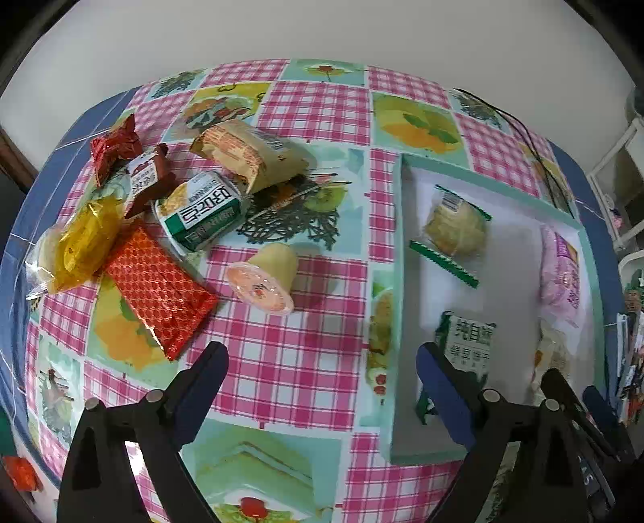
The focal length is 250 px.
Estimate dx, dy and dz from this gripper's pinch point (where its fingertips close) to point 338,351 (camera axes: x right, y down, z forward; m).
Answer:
(0.012, 0.015, 0.029)

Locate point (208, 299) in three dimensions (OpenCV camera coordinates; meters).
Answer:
(-0.080, 0.016, 0.162)

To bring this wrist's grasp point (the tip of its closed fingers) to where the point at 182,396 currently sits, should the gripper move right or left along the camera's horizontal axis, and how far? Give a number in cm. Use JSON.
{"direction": "left", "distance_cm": 4.7}

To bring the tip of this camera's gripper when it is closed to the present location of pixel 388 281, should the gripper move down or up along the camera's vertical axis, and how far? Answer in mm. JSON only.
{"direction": "up", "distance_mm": 31}

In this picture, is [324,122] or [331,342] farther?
[324,122]

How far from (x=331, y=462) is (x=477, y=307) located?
160 millimetres

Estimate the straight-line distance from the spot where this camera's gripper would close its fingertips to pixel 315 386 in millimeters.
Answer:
43

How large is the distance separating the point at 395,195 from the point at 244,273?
12.4 centimetres

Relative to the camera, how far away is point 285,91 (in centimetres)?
24.1

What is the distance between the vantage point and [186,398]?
0.225 ft

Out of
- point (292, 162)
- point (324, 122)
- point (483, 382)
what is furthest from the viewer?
point (324, 122)

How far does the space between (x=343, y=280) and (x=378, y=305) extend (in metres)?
0.031

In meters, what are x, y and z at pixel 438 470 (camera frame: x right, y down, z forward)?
(0.088, 0.146, 0.128)

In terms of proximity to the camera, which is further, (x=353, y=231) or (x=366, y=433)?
(x=353, y=231)

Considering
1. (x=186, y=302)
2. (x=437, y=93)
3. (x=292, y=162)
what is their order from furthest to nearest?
1. (x=437, y=93)
2. (x=292, y=162)
3. (x=186, y=302)

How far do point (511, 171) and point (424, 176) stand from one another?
0.157 metres

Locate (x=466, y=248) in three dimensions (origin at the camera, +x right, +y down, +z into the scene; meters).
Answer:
(0.109, -0.022, 0.163)

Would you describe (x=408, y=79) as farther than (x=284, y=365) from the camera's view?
Yes

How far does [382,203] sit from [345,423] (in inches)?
6.76

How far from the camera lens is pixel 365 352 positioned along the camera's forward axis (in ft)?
0.526

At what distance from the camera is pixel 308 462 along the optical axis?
0.132 meters

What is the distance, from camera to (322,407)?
147 mm

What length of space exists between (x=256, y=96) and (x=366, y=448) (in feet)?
1.213

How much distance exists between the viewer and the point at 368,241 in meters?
0.186

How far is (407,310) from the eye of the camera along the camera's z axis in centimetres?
16.7

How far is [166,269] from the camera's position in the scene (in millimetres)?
162

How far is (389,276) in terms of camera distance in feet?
0.582
